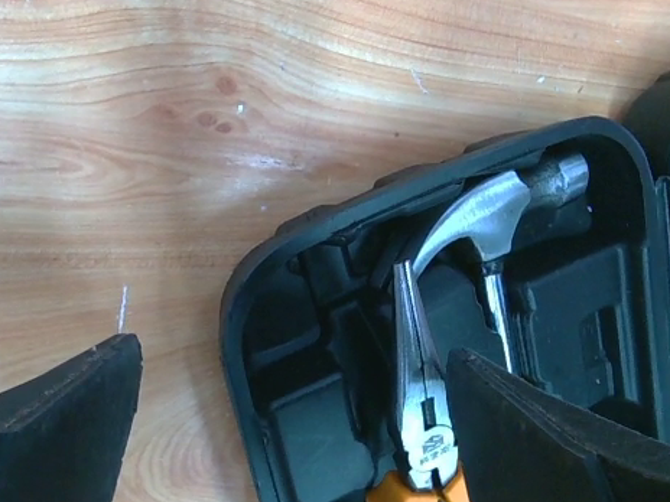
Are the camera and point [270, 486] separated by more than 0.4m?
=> No.
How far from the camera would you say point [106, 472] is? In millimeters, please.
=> Approximately 117mm.
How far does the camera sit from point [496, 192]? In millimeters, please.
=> Approximately 166mm.
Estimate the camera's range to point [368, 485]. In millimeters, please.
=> Approximately 169mm.
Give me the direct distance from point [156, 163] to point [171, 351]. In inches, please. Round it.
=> Approximately 2in.
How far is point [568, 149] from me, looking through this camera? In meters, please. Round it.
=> Approximately 0.18m.
